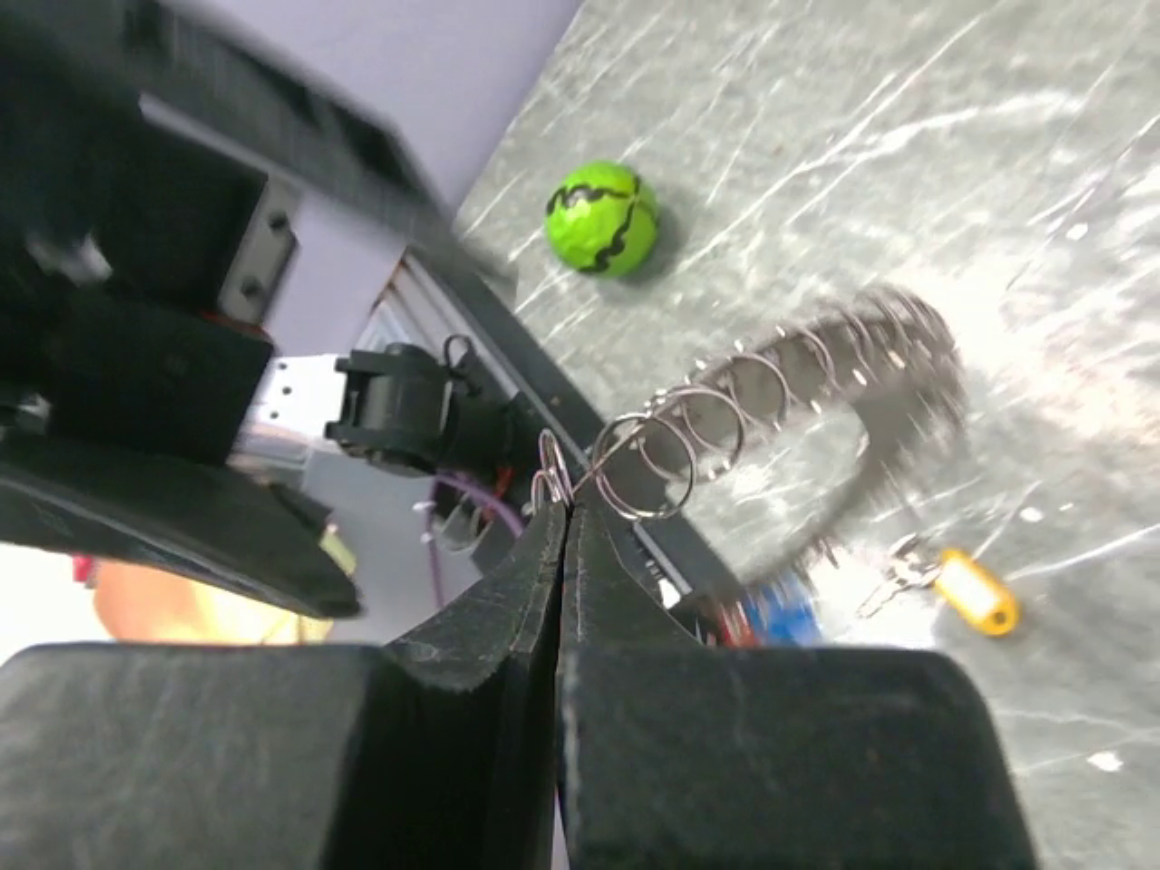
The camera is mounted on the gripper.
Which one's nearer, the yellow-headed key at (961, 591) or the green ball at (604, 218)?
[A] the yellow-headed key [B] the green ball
A
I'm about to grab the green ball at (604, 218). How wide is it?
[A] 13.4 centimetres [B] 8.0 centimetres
B
